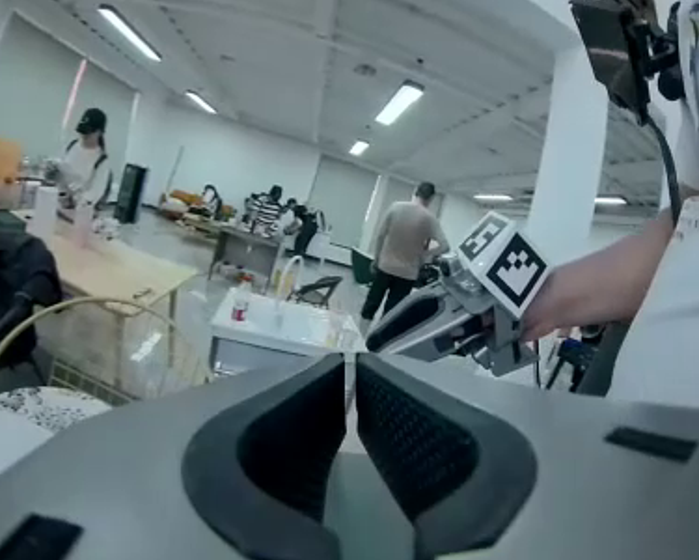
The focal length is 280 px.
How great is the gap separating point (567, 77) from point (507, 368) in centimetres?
172.5

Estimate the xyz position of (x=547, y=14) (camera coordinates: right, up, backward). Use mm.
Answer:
(1045, 1296, -854)

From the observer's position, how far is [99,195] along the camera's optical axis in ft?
4.73

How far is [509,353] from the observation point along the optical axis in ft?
0.88

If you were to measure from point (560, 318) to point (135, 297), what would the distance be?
1.46 meters

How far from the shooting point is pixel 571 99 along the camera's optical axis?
1044 mm

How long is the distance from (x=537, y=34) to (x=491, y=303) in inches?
71.98

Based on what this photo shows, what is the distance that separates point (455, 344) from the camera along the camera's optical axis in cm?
26.8

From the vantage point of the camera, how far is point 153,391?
1.53 m

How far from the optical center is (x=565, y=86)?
1063mm

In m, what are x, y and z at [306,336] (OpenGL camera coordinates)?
(-0.186, -0.252, -1.241)

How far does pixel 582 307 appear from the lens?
24.9cm

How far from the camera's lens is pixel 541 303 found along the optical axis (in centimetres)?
25.9

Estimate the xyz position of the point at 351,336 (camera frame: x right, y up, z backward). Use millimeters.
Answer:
(9, -265, -1321)

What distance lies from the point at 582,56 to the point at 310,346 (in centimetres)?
202.6

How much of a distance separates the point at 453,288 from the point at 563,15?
178.3 centimetres

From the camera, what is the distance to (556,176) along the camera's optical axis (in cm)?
115.5

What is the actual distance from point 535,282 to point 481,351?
0.282ft
